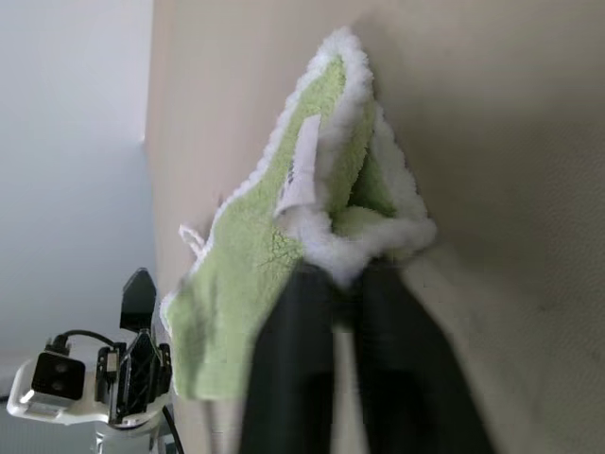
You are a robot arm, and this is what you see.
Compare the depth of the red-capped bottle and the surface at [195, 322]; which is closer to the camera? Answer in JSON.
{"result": null}
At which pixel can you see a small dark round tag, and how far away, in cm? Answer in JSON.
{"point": null, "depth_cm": null}
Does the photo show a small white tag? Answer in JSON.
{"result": true}
